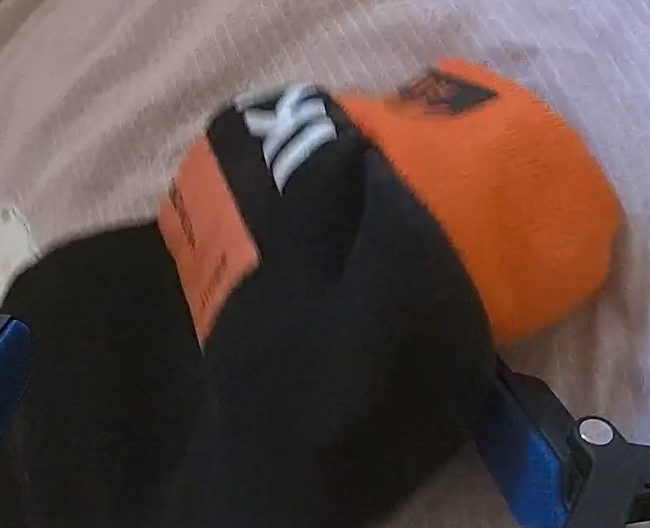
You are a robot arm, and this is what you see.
Relative to the camera, the orange-cuffed sleeve at pixel (511,201) sits at a depth of 9.3 cm.
Relative to the camera, pixel (627,378) sits at a depth of 9.4 cm.
Relative to the camera, pixel (141,300) sits at a depth of 14.4 cm.
Relative to the camera, pixel (68,306) sits at a depth of 14.4 cm.
Relative to the camera, pixel (241,457) sits at a depth of 10.5 cm.
Relative to the camera, pixel (504,508) sits at a depth of 9.6 cm.
The estimated depth of pixel (368,412) from the camera is 9.0 cm.
